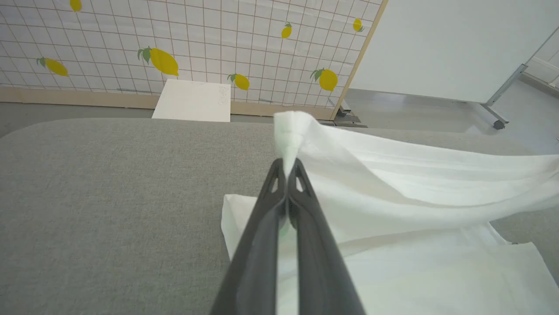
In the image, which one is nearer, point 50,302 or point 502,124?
point 50,302

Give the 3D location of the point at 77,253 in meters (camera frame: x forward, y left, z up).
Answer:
(0.179, 0.175, -0.092)

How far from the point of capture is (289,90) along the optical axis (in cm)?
85.0

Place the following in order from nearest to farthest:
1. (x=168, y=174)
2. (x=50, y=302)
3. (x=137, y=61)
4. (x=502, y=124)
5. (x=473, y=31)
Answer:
1. (x=50, y=302)
2. (x=168, y=174)
3. (x=137, y=61)
4. (x=473, y=31)
5. (x=502, y=124)

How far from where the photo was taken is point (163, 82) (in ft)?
2.485

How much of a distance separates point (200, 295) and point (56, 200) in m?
0.182

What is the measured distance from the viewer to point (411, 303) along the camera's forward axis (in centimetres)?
19.1

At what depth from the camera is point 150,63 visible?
2.304 ft

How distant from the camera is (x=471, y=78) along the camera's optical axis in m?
1.152

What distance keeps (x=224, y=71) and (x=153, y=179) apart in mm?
601

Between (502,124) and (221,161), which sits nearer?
(221,161)

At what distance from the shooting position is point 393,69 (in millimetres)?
1048

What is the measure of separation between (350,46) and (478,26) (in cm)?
72.3

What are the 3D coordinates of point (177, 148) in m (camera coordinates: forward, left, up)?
(0.284, 0.133, 0.000)

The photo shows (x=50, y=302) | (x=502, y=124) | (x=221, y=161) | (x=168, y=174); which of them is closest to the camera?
(x=50, y=302)

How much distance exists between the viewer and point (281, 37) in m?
0.700

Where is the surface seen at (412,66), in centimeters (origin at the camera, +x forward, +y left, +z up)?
(104.9, -67.2, 40.8)

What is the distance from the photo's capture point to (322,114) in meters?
0.959

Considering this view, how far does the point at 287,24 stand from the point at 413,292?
28.22 inches

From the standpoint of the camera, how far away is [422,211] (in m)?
0.156

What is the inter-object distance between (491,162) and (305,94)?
73.2 centimetres

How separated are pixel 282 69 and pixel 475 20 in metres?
0.930

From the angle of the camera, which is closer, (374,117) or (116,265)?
(116,265)
